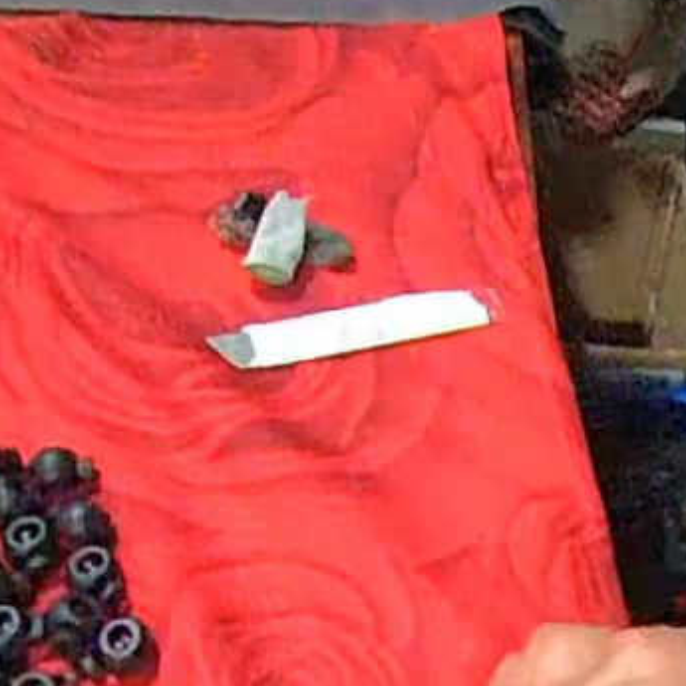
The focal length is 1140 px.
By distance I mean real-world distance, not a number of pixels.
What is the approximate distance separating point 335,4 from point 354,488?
379 mm

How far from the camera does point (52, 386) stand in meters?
0.408

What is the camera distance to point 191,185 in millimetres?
483

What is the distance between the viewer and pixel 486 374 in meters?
0.414

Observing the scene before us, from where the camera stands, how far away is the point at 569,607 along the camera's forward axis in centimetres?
35.2

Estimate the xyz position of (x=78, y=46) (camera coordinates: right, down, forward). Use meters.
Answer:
(-0.127, -0.143, 0.550)

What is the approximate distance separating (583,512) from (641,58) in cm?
58.6

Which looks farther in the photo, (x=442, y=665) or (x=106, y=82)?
(x=106, y=82)

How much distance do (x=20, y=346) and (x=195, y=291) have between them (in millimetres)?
65

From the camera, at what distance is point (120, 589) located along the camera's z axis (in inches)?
13.49

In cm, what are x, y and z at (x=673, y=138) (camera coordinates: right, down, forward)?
(26.6, -16.4, 89.6)

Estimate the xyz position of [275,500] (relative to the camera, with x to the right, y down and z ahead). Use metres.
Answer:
(-0.021, 0.049, 0.367)

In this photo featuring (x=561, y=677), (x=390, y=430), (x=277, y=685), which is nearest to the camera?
(x=561, y=677)

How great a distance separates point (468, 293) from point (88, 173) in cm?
17.0

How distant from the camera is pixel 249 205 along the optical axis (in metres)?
0.443

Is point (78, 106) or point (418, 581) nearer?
point (418, 581)

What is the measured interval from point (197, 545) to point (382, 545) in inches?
2.23

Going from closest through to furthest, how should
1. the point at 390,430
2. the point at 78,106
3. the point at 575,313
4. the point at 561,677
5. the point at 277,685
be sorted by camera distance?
the point at 561,677 < the point at 277,685 < the point at 390,430 < the point at 78,106 < the point at 575,313

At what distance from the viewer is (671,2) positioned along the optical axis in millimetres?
844

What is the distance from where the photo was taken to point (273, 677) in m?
0.330

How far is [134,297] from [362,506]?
0.125m

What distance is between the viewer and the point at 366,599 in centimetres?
34.7

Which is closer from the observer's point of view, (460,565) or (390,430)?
(460,565)
